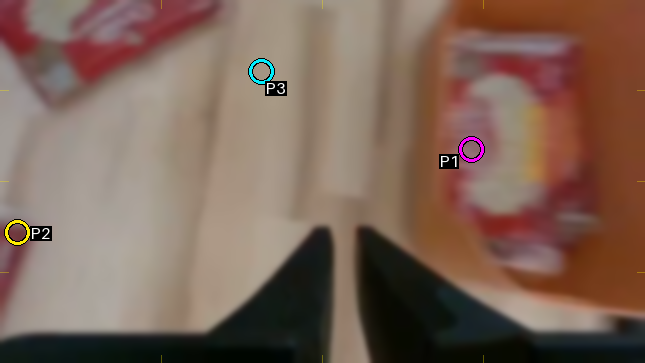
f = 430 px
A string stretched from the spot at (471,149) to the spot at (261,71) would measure 18 centimeters.
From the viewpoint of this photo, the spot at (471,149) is 34 centimeters away.
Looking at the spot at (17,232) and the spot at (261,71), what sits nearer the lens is the spot at (17,232).
